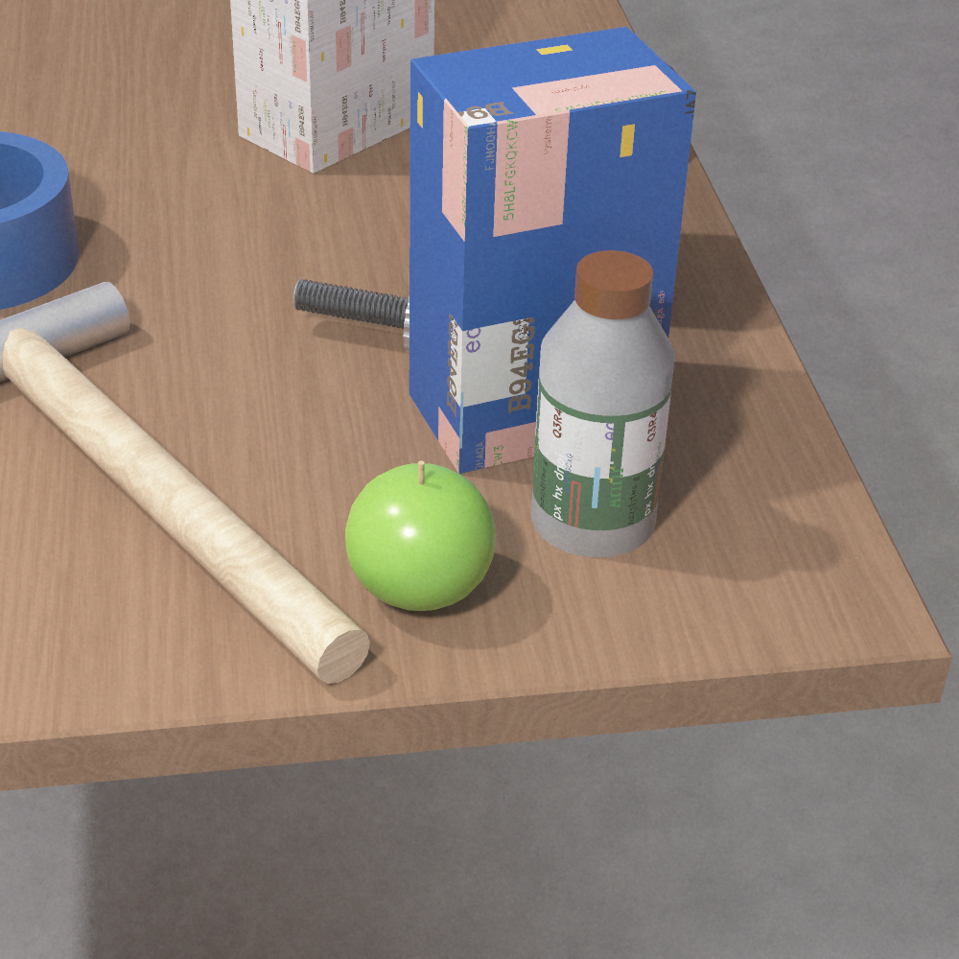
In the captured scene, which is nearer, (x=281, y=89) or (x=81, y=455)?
(x=81, y=455)

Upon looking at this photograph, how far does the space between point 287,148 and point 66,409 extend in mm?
279

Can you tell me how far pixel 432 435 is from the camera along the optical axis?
32.43 inches

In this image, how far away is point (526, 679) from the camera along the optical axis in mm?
702

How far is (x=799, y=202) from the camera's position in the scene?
7.632ft

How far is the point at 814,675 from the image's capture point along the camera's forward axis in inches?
28.19

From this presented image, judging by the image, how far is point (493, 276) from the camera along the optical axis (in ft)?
2.436

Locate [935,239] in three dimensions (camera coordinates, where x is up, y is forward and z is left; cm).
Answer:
(30.3, 226.4, -57.4)

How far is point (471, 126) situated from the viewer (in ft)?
2.282

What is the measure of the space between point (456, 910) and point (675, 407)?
27.65 inches

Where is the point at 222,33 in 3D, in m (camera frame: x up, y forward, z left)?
(0.286, 1.150, 0.164)

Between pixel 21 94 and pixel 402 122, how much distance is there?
0.232 m

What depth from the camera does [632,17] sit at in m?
2.758

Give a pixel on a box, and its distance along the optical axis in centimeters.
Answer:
[527, 213], 73.0 centimeters

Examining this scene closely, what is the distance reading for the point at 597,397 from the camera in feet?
2.326

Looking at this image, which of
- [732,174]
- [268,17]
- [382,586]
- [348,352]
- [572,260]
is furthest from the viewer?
[732,174]

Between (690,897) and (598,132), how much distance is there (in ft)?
2.874

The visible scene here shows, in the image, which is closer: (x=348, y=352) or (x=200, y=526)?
(x=200, y=526)
